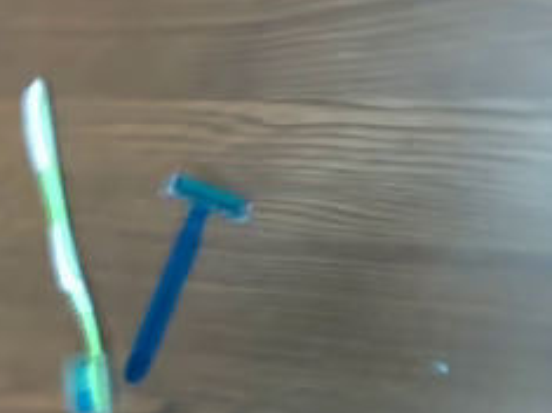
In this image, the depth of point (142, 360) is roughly 410 mm.
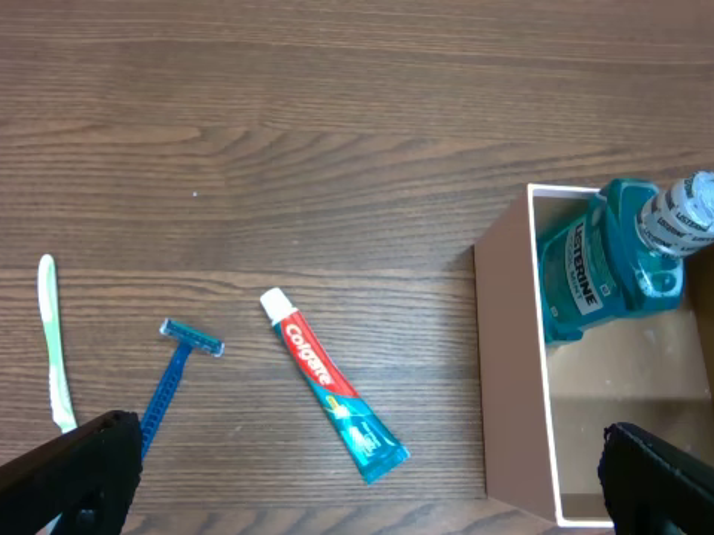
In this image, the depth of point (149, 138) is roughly 383 mm.
